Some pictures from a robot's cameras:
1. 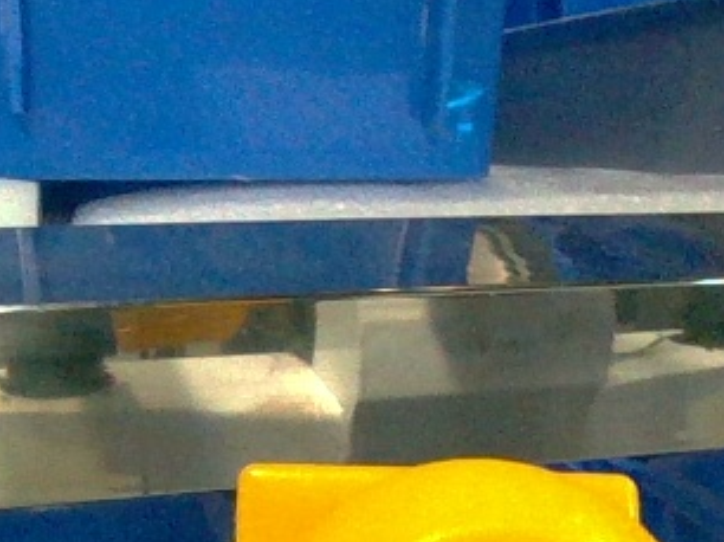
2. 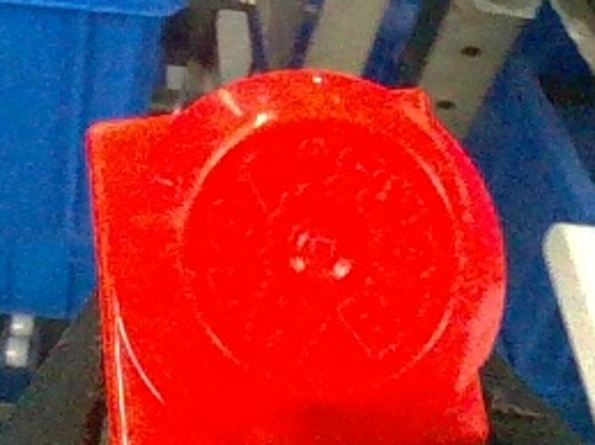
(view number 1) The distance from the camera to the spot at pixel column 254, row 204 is 0.225 m.
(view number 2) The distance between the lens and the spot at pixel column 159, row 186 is 0.073 m.
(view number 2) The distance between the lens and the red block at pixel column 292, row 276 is 0.071 m.
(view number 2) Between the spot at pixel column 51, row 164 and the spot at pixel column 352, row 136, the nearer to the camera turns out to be the spot at pixel column 352, row 136.
